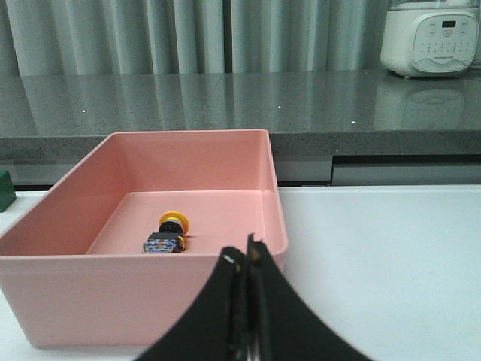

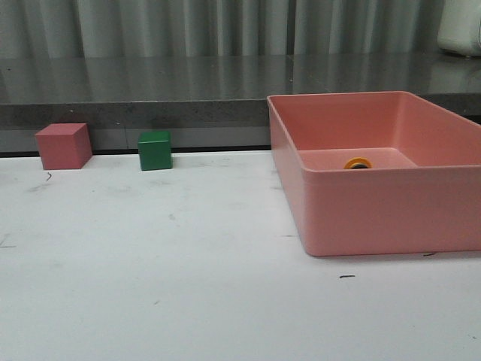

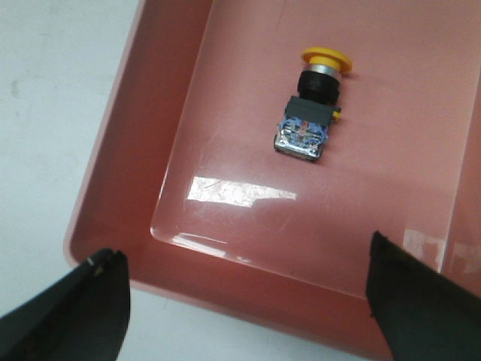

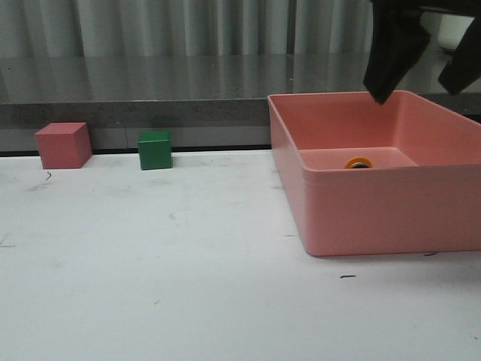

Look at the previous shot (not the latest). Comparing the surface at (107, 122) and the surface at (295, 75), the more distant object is the surface at (295, 75).
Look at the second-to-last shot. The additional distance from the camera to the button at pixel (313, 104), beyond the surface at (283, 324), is 0.075 meters.
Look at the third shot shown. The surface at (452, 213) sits 0.271 meters from the camera.
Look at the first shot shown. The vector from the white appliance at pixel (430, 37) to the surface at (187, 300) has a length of 0.848 meters.
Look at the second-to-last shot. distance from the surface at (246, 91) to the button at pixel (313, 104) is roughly 0.061 meters
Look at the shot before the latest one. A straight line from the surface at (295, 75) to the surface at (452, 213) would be 0.158 meters long.
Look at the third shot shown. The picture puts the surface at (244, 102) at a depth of 0.303 meters.
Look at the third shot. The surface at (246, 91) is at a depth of 0.304 meters.
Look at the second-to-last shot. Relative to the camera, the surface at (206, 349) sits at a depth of 0.284 meters.
